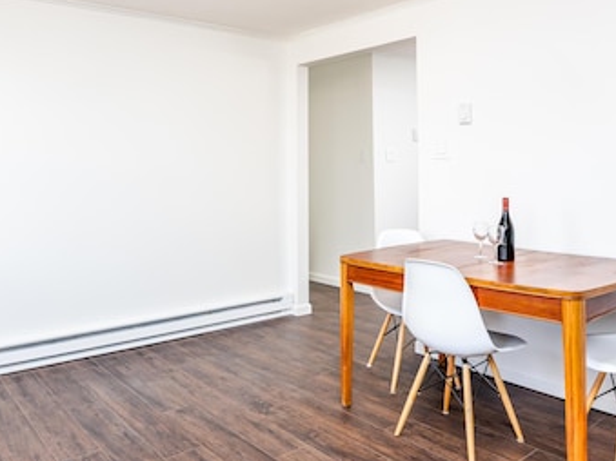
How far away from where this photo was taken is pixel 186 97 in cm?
400

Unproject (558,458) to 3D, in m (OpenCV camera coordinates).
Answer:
(1.01, 0.91, 2.46)

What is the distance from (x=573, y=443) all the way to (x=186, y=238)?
9.15 ft

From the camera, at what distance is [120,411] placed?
9.28 ft

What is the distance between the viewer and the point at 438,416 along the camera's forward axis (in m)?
2.84

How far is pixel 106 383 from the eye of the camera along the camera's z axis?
3.18 m

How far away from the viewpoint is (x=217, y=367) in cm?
346

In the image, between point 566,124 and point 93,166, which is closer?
point 566,124

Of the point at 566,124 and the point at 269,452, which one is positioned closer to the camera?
the point at 269,452

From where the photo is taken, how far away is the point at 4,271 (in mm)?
3294

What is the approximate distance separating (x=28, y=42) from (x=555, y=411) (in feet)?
11.7

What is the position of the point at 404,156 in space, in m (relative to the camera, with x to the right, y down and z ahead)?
(0.94, -0.75, 5.61)

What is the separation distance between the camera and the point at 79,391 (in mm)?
3069

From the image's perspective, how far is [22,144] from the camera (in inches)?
130

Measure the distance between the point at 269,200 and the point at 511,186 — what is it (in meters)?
2.04

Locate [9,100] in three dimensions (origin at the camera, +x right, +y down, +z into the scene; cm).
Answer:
(-180, -78, 321)

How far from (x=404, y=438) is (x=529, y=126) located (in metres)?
1.72

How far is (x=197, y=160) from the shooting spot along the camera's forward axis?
13.5ft

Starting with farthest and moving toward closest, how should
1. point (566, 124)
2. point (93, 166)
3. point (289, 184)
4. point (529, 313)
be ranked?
point (289, 184)
point (93, 166)
point (566, 124)
point (529, 313)

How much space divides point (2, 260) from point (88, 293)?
1.88ft

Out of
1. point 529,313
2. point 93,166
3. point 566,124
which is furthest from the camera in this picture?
point 93,166

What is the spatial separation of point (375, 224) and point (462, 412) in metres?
2.71

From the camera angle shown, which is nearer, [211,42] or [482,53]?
[482,53]
